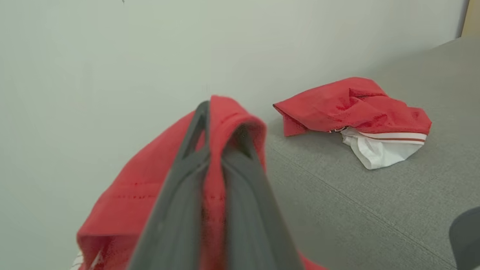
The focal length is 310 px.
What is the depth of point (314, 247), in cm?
49.4
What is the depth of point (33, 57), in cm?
47.2
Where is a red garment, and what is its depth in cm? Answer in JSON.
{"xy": [347, 103], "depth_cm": 50.5}
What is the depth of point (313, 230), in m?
0.492
